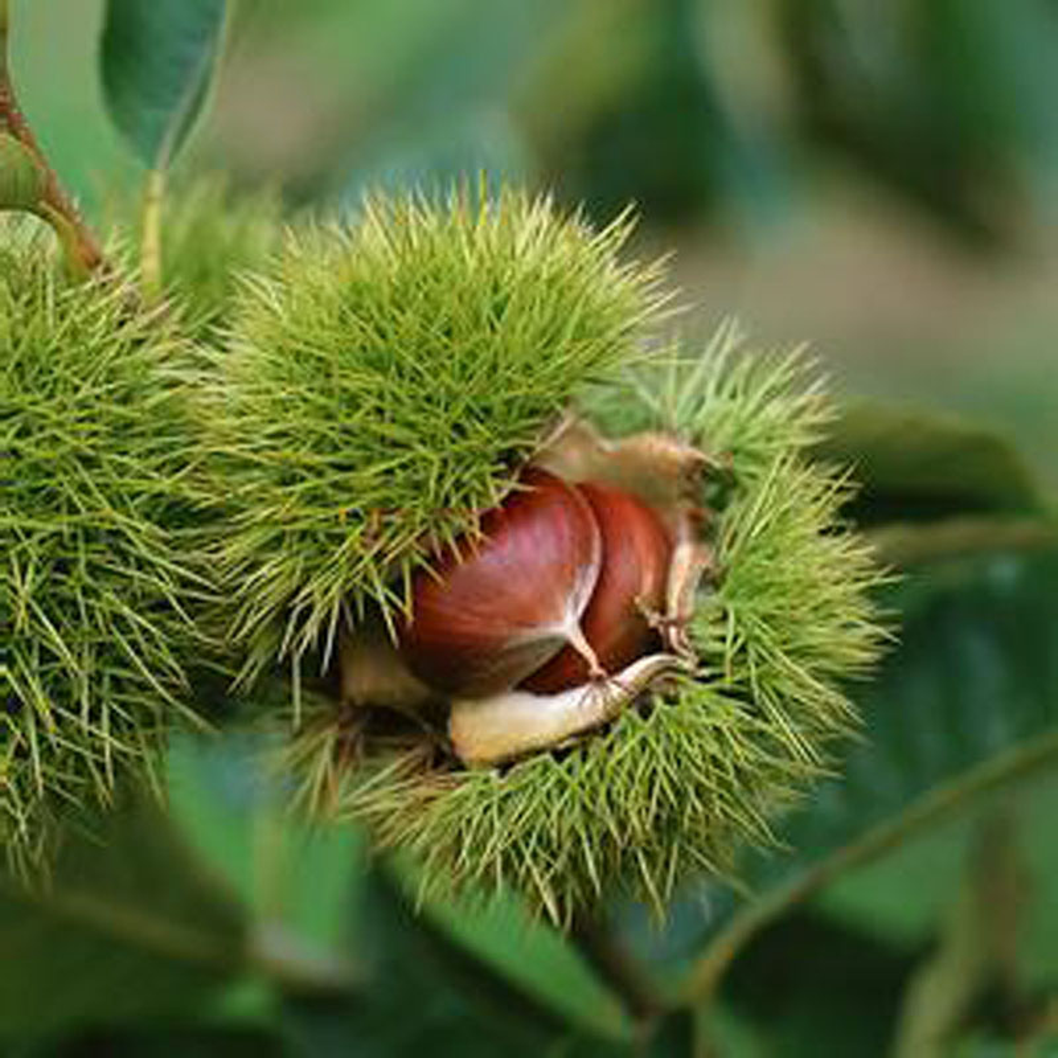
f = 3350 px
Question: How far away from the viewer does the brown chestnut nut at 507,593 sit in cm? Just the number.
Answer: 39

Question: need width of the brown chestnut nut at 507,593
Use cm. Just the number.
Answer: 3

